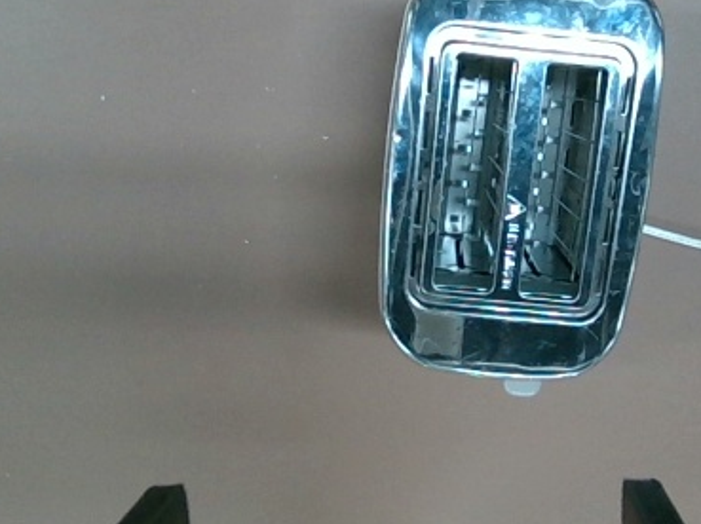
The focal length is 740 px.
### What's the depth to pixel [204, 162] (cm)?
61.9 centimeters.

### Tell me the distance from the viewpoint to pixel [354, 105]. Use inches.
23.4 inches.

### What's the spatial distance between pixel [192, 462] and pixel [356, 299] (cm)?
21.1 centimeters.

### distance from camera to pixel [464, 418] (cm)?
64.8 centimeters.

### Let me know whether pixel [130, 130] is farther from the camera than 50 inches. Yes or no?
No.

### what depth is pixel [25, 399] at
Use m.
0.686 meters.

